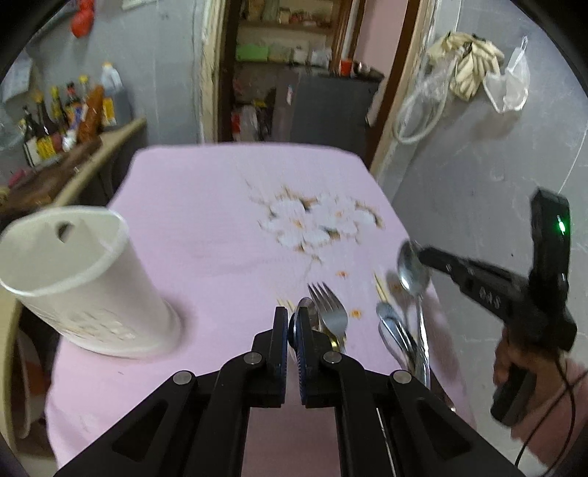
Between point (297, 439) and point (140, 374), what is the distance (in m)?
0.152

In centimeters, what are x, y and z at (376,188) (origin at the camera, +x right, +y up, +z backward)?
(16.2, 12.8, -39.4)

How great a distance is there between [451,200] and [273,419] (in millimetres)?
824

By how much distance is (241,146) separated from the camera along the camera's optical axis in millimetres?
412

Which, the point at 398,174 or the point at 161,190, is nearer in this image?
the point at 161,190

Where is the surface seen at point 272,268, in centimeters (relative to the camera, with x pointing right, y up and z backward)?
(-2.0, -1.4, -25.1)

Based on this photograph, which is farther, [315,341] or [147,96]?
[147,96]

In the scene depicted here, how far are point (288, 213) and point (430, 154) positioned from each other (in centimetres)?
75.2

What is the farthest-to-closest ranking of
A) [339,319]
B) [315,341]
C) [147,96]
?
1. [147,96]
2. [339,319]
3. [315,341]

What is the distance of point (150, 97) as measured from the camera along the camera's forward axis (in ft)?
1.666

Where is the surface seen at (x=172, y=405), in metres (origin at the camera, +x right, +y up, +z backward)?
(-0.034, -0.043, -0.048)

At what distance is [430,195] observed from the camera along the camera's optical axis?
737mm

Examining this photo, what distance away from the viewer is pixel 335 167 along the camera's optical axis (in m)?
0.414

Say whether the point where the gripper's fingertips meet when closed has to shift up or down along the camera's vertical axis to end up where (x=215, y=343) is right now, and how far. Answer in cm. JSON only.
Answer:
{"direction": "down", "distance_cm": 4.6}

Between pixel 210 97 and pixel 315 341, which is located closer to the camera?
pixel 315 341

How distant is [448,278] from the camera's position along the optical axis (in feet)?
2.170

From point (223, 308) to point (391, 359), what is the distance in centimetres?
17.9

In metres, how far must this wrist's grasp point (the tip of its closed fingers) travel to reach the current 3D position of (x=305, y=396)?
0.069

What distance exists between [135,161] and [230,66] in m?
1.343

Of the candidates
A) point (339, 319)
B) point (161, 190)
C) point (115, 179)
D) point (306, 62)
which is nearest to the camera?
point (339, 319)

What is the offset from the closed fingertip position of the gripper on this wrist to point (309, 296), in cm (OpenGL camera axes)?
(2.0, -0.8, -10.2)

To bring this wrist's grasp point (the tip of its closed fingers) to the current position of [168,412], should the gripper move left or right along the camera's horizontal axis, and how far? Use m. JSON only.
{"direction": "left", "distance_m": 0.034}

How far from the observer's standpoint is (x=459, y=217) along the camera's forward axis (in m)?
0.604

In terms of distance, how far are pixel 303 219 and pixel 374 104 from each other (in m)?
1.068

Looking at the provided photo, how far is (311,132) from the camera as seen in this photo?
3.533 feet

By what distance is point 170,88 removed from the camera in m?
0.509

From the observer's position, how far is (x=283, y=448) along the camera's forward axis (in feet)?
0.443
